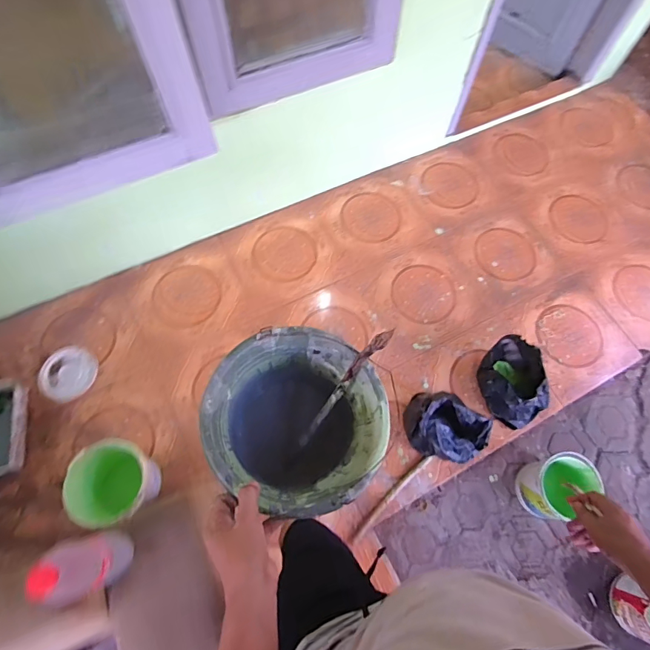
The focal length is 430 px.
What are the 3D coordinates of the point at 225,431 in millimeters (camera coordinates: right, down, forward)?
(-140, 150, 605)

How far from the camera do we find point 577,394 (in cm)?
147.2

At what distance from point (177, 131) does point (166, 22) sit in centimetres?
22.5

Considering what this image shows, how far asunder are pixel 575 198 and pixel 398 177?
29.36 inches

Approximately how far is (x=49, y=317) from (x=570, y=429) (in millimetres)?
1894

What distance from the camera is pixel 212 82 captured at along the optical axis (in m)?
1.078

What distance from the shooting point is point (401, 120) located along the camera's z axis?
175.8 cm

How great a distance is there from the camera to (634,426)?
1478mm

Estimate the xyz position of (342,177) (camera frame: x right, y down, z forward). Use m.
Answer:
(0.075, -0.615, 1.760)

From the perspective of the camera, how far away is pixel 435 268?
1653 millimetres

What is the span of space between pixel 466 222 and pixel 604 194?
725 millimetres

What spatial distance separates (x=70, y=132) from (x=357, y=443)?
1107 millimetres

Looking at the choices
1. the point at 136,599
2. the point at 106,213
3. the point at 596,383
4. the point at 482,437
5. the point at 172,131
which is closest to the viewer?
the point at 136,599

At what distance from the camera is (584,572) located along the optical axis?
50.22 inches

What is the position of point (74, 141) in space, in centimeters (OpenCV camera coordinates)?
(-66.6, -48.9, 113.9)

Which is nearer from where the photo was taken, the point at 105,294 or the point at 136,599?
the point at 136,599

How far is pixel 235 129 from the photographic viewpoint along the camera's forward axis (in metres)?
1.549

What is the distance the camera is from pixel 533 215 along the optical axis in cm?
183.2

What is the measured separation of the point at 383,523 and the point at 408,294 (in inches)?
31.23

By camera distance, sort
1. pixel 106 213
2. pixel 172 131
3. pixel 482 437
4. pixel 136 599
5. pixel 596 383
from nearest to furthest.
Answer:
pixel 136 599 < pixel 172 131 < pixel 482 437 < pixel 596 383 < pixel 106 213

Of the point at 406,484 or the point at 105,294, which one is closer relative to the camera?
the point at 406,484

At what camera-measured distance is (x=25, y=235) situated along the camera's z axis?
167.0 centimetres

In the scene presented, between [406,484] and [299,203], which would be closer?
[406,484]
